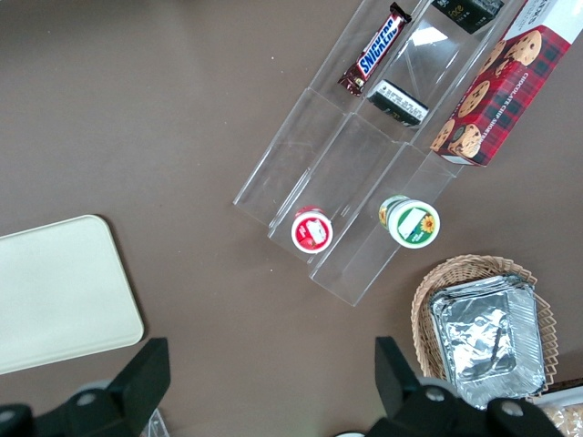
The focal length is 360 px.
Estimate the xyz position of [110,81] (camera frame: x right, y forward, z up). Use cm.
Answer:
(-29.4, 57.4, 21.2)

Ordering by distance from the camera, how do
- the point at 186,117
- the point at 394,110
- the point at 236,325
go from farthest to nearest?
the point at 236,325 > the point at 186,117 > the point at 394,110

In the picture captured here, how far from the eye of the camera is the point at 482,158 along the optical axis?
0.44 m

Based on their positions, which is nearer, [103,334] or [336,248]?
[336,248]

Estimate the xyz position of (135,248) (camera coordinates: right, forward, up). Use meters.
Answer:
(-0.278, 0.624, -0.056)

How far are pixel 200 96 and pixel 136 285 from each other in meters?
0.34

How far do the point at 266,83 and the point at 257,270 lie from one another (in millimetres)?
310

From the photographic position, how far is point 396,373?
0.11 meters

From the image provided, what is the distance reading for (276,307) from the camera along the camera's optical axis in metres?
0.63

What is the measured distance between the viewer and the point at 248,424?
0.68 m

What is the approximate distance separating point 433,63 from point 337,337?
47.7 centimetres

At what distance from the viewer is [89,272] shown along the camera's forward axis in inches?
24.84

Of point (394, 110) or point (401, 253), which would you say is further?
point (401, 253)

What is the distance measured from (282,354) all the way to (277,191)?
0.29 meters

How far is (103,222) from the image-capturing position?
61.2 cm

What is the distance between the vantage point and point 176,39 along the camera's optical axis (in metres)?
0.56

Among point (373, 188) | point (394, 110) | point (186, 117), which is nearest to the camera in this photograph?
point (394, 110)

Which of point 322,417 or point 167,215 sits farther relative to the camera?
point 322,417

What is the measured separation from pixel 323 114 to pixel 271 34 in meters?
0.14

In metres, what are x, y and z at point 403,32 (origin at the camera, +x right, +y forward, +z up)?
(0.140, 0.479, 0.242)

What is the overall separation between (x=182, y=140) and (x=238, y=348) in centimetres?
37.4

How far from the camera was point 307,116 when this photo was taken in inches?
22.77

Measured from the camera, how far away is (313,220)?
42.0cm
